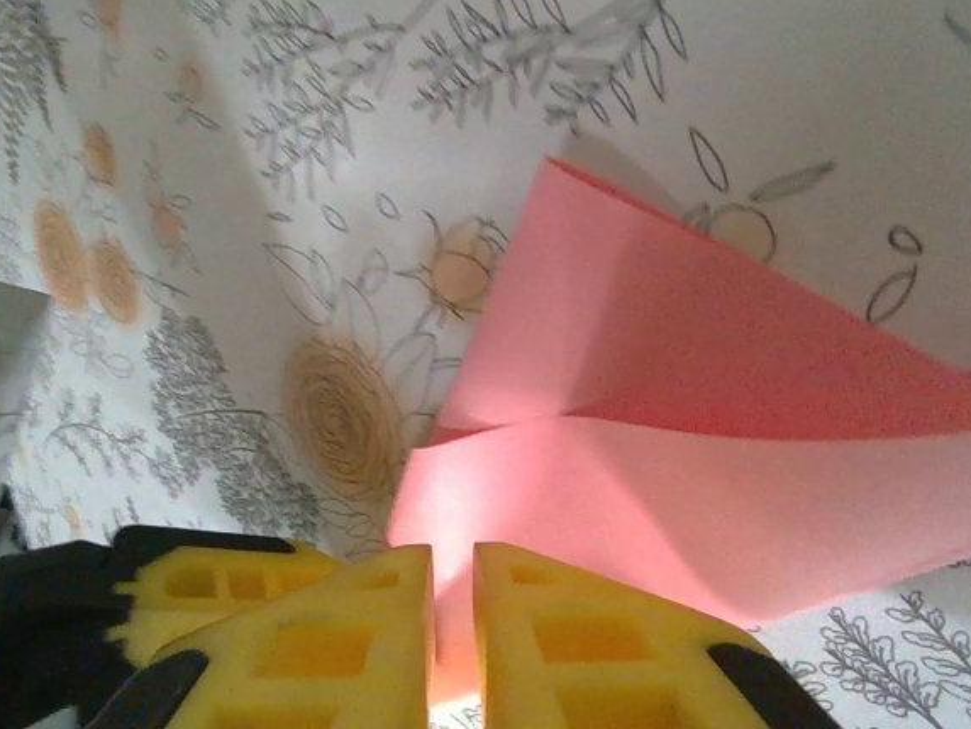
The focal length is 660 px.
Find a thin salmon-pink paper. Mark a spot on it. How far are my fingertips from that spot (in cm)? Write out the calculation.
Where the fingertips would meet: pixel (454, 573), depth ≈ 9.3 cm
Thin salmon-pink paper: pixel (671, 422), depth ≈ 9.8 cm
Forward = object depth - fingertip depth = 9.8 - 9.3 = 0.5 cm
Right of the fingertips ≈ 3.2 cm
Down from the fingertips ≈ -2.1 cm
Straight-line distance = √(forward² + right² + down²) = √(0.5² + 3.2² + (-2.1)²) = 3.9 cm
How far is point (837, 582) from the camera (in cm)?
8.9
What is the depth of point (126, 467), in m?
0.242
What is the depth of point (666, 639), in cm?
6.4
